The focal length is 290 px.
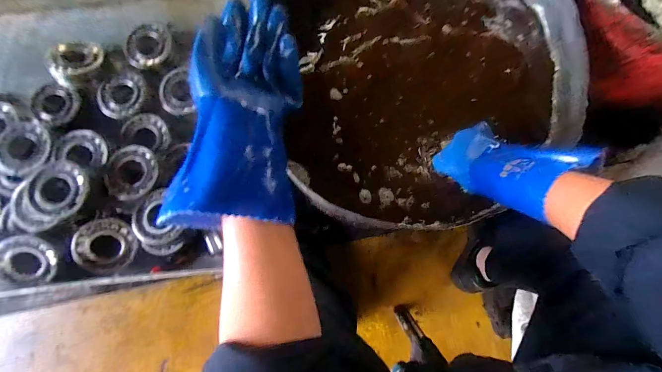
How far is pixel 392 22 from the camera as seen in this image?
551 mm

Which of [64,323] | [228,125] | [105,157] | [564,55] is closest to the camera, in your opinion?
[228,125]

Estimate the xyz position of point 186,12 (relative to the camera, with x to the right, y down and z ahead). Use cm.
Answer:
(-36.2, -43.5, 72.6)

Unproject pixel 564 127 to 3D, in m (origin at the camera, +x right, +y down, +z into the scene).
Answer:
(0.396, -0.100, 0.491)

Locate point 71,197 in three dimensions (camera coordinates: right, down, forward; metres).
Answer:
(-0.516, 0.022, 0.574)

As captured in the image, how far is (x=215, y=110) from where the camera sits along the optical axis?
0.847ft

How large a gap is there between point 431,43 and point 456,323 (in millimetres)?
672

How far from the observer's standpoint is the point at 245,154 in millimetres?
261

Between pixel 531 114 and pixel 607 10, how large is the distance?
204 mm

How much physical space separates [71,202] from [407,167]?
2.119ft

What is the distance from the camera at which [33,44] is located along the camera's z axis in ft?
2.385

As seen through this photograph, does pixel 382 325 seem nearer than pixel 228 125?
No

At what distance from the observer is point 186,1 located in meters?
0.724

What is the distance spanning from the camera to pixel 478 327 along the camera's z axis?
2.447 ft

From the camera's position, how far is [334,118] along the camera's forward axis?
1.715 feet

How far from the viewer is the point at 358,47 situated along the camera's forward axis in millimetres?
541

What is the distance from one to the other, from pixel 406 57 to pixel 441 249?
0.515 meters

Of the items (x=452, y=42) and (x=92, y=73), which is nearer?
(x=452, y=42)

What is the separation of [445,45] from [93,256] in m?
0.825

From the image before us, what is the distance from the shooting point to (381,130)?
1.732ft

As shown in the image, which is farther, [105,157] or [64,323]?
[64,323]

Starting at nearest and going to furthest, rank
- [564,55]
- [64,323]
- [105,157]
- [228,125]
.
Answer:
[228,125], [564,55], [105,157], [64,323]

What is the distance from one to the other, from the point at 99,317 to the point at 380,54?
0.919 meters
